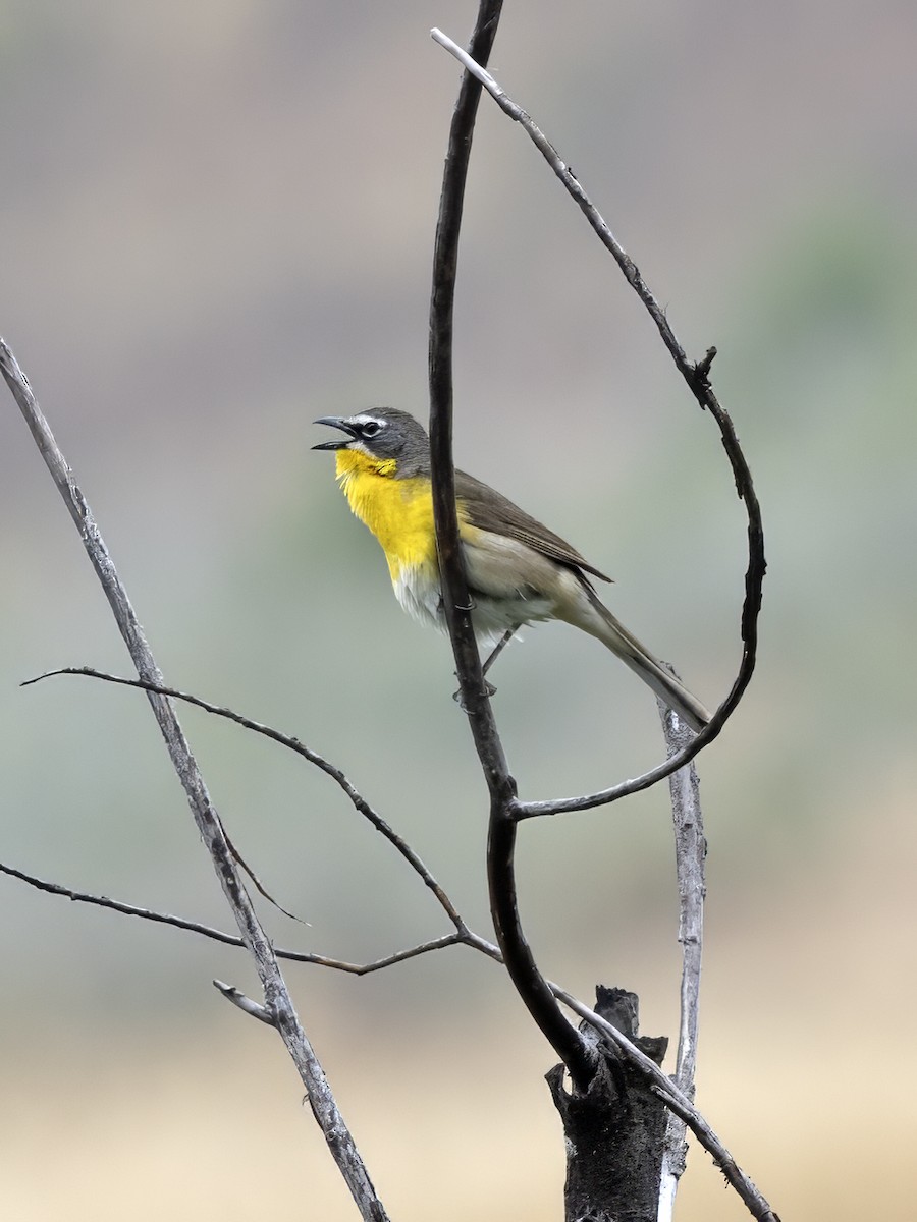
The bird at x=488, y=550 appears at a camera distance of 71 cm.
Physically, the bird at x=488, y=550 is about 18 cm in length.
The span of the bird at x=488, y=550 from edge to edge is 5 cm.
